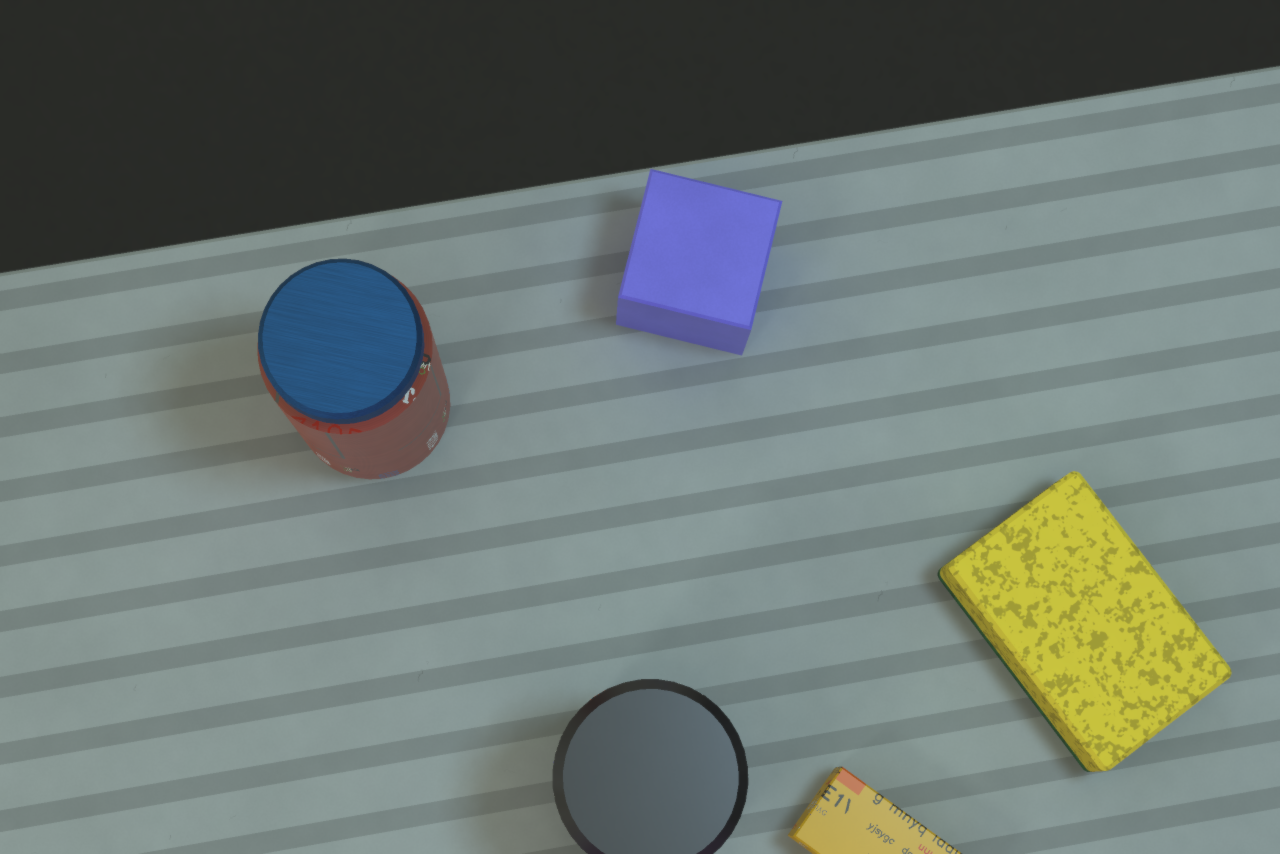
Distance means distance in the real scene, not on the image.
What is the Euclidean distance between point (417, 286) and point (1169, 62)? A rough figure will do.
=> 105 cm
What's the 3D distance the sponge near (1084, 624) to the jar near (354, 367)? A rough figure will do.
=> 32 cm
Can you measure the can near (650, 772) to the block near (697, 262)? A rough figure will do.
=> 22 cm
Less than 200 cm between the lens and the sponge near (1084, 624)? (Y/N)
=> Y
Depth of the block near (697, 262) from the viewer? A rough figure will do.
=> 95 cm
